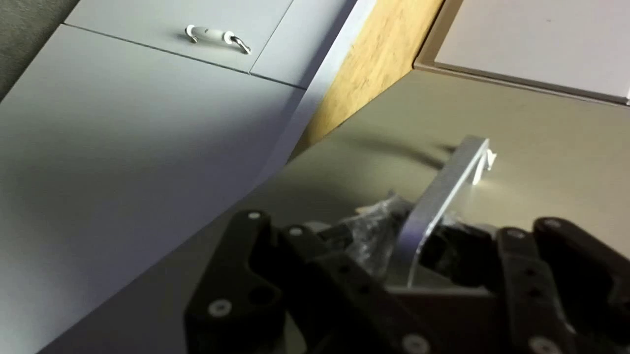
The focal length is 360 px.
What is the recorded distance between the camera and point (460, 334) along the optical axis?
3.20 inches

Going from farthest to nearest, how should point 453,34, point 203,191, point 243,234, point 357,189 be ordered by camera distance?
1. point 453,34
2. point 203,191
3. point 357,189
4. point 243,234

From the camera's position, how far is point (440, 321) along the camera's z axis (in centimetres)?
7.4

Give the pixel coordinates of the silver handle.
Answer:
(445, 182)

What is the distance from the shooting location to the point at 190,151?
52.3 centimetres

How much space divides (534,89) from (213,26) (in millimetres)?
500

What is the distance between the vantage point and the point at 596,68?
493 mm

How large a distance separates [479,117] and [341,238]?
7.56 inches

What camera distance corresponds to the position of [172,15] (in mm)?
629

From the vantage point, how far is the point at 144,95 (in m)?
0.590

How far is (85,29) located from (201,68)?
1.102 ft

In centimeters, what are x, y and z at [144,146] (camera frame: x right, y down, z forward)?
(-26.4, -4.8, 55.2)

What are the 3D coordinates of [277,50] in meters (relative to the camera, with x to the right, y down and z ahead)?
(-0.059, -0.185, 0.523)

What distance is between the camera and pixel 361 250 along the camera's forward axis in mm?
122

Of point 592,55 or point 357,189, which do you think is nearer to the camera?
point 357,189

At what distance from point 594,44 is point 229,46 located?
523mm

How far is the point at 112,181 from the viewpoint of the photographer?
0.553m

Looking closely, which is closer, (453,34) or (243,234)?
(243,234)
